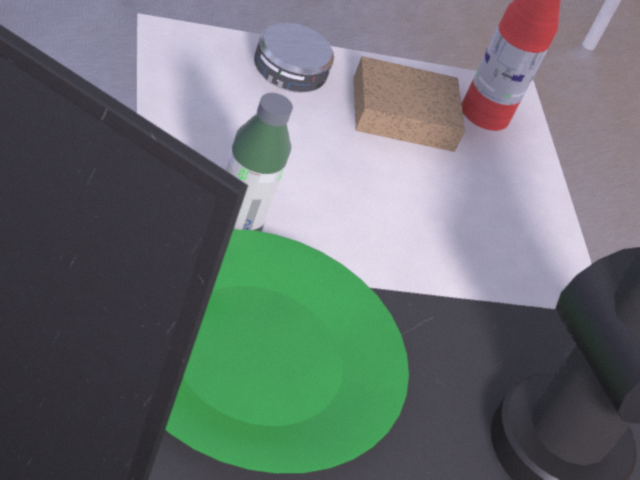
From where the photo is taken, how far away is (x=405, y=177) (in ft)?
4.421

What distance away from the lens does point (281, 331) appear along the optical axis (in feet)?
3.765

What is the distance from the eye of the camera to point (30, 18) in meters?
2.301

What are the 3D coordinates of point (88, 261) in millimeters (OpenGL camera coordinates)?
(-112, -10, -613)

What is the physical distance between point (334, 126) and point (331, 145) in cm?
3.2

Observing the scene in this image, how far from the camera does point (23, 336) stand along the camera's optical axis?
67.6 cm

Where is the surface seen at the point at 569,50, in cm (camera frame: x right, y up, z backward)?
(53.6, 40.7, -273.2)

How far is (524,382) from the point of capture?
1.147 m

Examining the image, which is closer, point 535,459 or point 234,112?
point 535,459

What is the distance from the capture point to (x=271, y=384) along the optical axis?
110.3 centimetres

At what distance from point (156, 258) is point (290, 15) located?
1.999m

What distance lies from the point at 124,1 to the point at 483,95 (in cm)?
117.4

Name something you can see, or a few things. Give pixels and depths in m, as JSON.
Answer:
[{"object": "plate", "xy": [289, 362], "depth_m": 1.126}, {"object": "bottle", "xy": [261, 158], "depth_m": 1.140}]

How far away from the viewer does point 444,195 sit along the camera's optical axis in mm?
1346

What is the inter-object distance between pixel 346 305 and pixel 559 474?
24.6 cm

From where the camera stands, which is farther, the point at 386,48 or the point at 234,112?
the point at 386,48

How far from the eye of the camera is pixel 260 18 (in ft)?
8.193

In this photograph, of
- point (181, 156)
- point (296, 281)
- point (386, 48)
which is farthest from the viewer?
point (386, 48)
